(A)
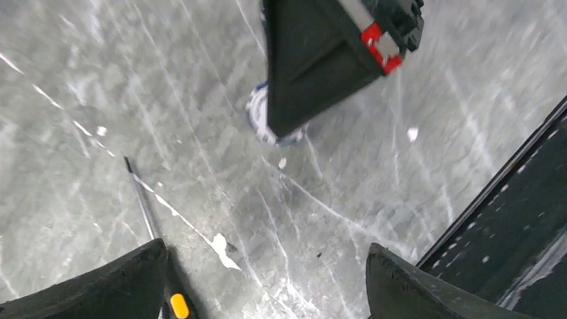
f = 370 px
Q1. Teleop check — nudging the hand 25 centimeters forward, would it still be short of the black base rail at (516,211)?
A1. no

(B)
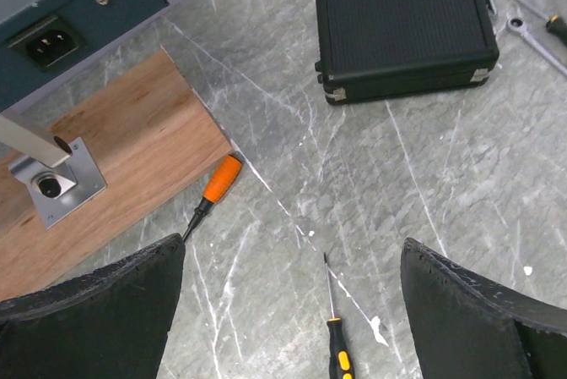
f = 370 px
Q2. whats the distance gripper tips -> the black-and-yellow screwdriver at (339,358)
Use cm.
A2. The black-and-yellow screwdriver at (339,358) is 27 centimeters away.

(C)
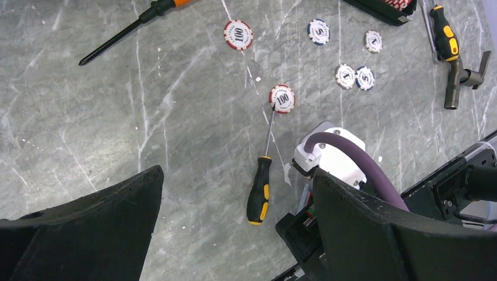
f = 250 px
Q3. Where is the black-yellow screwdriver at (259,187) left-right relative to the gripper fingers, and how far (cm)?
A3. That's 2 centimeters right.

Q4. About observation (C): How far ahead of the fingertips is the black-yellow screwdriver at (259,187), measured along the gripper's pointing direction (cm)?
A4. Estimated 7 centimeters.

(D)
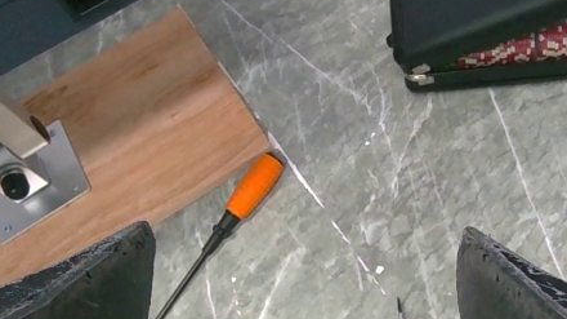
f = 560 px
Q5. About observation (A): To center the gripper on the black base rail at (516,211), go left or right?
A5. Hmm, right.

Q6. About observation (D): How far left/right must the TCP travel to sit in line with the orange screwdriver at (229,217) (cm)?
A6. Probably 8 centimeters left.

